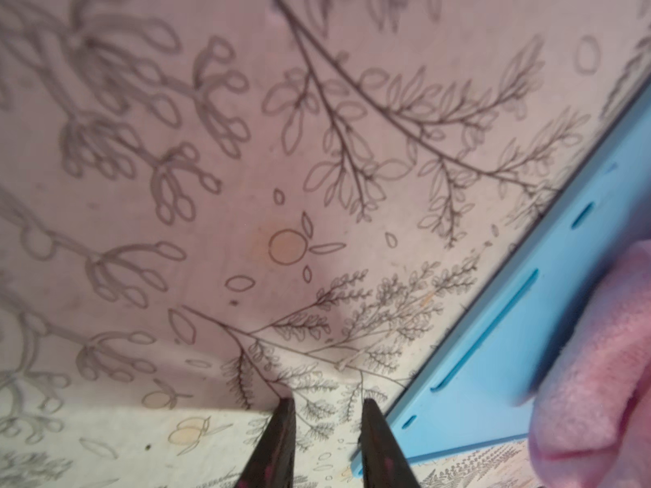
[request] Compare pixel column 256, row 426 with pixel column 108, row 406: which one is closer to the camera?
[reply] pixel column 108, row 406
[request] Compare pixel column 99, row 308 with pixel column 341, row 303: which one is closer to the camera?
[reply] pixel column 99, row 308
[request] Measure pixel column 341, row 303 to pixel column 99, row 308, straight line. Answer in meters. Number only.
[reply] 0.056
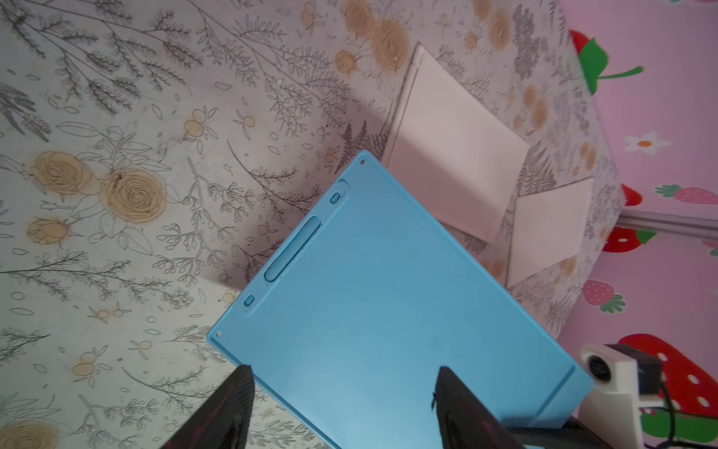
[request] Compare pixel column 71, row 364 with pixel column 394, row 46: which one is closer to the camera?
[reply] pixel column 71, row 364
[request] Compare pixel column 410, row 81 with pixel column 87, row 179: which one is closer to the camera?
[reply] pixel column 87, row 179
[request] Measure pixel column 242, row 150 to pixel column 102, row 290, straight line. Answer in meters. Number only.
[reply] 0.151
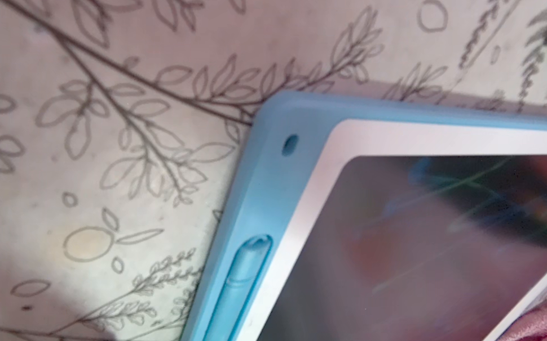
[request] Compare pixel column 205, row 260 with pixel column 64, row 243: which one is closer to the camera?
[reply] pixel column 64, row 243
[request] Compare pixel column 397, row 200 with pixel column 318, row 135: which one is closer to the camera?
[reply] pixel column 318, row 135
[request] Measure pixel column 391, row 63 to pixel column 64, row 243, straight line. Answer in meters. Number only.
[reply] 0.074
